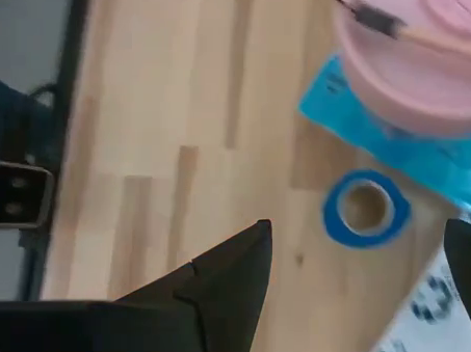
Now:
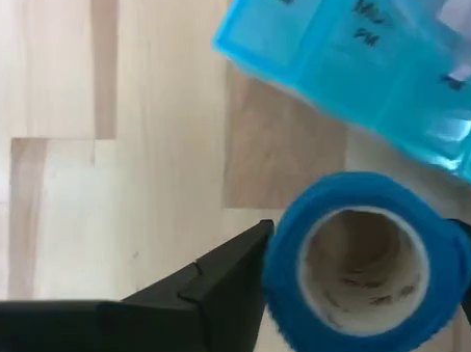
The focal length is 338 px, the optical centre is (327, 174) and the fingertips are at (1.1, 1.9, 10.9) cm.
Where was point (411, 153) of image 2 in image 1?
[385, 162]
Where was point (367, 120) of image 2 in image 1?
[365, 143]
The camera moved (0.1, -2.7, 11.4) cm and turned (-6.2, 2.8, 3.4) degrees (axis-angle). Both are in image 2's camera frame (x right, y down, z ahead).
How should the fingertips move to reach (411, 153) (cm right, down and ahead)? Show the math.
Same point in image 1: (385, 162)
Lens distortion: small
Corrected for the turn = (385, 162) rotated by (6.2, -2.8, -3.4) degrees = (367, 122)
Disparity in x = 367 - 411 = -44 px
Pixels from centre = 367 - 327 = 40 px
Depth = (focal length × move right - pixels from centre × move ahead) / disparity = (338 × 0.1 - 40 × 11.4) / (-44) = (33.8 - 456) / (-44) = -422.2 / (-44) = 9.6 cm
Right of the camera = (x - centre x) × depth / focal length = (411 - 327) × 9.6 / 338 = 2.4 cm
Down from the camera = (y - centre y) × depth / focal length = (153 - 174) × 9.6 / 338 = -0.6 cm
From the fingertips = (right, down, depth) - fingertips = (2.4, -0.6, 9.6) - (1.1, 1.9, 10.9) = (1.3, -2.5, -1.3) cm
Would closing now pinch that exact spot? no
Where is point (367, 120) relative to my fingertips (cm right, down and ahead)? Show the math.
Same point in image 1: (365, 143)
Lens distortion: small, but the point shifts too little to triangulate reliably
Depth ≈ 9.5 cm
Right of the camera = (x - centre x) × depth / focal length = (367 - 327) × 9.5 / 338 = 1.1 cm
Down from the camera = (y - centre y) × depth / focal length = (120 - 174) × 9.5 / 338 = -1.5 cm
From the fingertips = (right, down, depth) - fingertips = (1.1, -1.5, 9.5) - (1.1, 1.9, 10.9) = (0.0, -3.4, -1.4) cm
Would closing now pinch that exact spot? no
